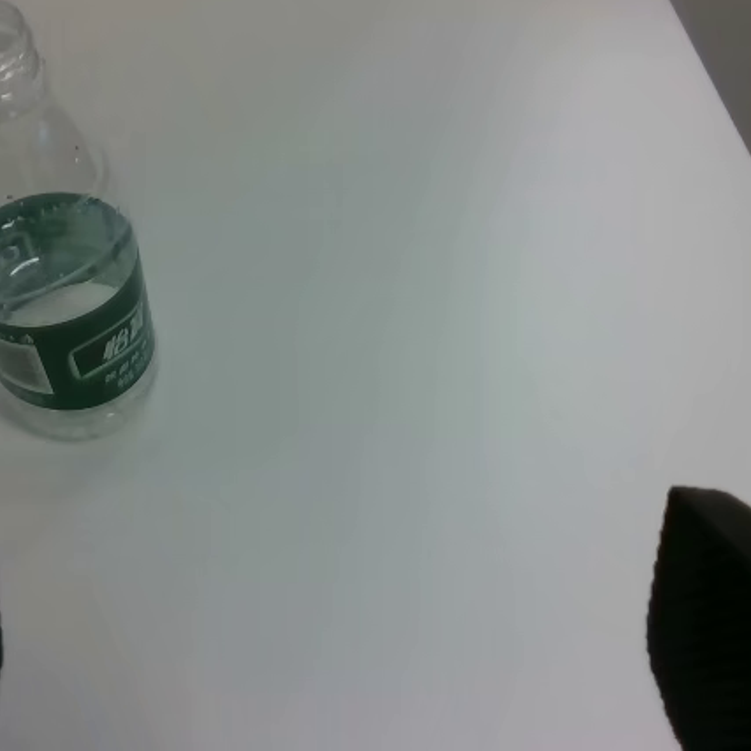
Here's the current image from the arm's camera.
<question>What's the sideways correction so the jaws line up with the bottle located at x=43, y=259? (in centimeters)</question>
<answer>left by 8.1</answer>
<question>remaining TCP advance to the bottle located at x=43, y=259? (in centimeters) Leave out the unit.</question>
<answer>20.8</answer>
